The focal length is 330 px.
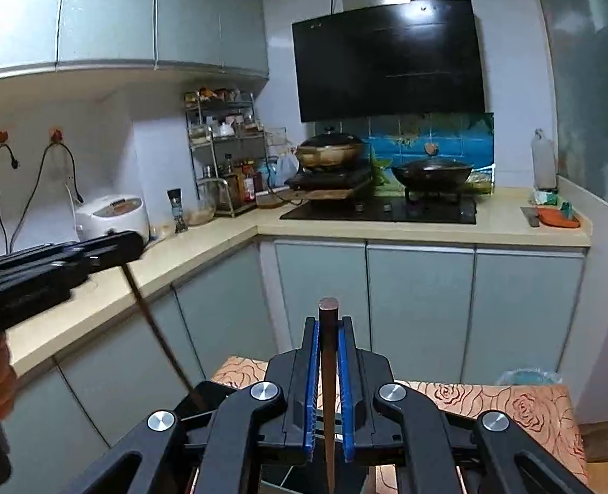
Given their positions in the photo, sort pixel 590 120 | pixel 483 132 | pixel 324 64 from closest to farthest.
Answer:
pixel 590 120
pixel 483 132
pixel 324 64

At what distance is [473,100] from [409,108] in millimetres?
282

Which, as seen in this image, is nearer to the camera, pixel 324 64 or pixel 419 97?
pixel 419 97

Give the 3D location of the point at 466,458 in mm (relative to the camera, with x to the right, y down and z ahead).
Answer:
(37, 50, 58)

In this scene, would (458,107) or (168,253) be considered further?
(458,107)

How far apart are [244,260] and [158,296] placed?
1.368 feet

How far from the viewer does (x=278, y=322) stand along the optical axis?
1.418 meters

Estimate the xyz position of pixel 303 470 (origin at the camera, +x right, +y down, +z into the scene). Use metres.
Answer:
(-0.005, 0.239, 0.295)

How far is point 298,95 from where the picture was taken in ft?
4.824

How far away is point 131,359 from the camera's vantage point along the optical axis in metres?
0.789

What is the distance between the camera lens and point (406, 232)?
101.7cm

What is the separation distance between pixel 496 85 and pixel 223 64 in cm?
123.0

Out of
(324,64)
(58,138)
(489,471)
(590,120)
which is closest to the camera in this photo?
(489,471)

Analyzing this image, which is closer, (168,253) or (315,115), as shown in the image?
(168,253)

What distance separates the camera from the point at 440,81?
1.172 meters

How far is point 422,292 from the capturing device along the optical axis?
1059 mm

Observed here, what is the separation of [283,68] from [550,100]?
1.338 metres

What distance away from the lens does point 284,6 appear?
1.434m

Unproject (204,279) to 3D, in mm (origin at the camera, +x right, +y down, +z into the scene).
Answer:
(-329, 108, 1059)

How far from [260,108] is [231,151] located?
0.361 m

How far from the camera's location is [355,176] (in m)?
1.262

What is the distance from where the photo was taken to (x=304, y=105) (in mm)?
1481

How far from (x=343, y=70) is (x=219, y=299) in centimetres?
110.6
